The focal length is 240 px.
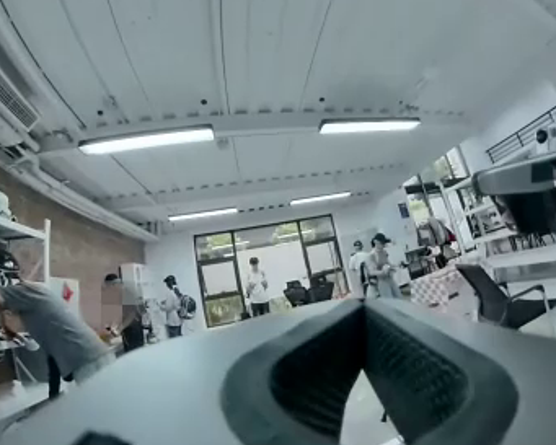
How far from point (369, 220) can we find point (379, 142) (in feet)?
6.910

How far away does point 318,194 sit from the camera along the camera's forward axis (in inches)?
188.62

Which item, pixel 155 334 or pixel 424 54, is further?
pixel 155 334

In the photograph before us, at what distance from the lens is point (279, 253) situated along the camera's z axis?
208.02 inches

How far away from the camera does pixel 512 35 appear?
1.225 metres

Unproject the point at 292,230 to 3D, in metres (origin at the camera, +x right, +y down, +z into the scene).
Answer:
(0.305, 0.177, 5.335)

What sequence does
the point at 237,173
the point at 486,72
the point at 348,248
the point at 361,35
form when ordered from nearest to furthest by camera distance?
the point at 361,35
the point at 486,72
the point at 237,173
the point at 348,248

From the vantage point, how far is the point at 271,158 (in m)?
3.627

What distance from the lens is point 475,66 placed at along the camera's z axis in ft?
5.741

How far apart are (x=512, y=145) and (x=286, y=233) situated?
7.566m

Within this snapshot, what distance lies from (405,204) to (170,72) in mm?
4678

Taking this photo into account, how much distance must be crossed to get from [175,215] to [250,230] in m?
1.582

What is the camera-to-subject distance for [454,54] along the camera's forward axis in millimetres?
1637

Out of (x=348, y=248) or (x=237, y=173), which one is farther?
(x=348, y=248)

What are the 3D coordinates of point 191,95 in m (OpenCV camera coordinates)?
(-0.843, -1.111, 2.117)

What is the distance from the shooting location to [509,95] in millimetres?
2094

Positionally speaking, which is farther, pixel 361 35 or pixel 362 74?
pixel 362 74

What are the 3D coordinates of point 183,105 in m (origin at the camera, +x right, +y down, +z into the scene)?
(-0.952, -1.068, 2.236)

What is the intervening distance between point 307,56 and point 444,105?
7.123 feet

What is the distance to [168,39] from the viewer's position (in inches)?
59.19

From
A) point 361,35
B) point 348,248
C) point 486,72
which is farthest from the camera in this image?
point 348,248

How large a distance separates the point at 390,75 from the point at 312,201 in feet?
10.469

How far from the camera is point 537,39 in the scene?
1179mm
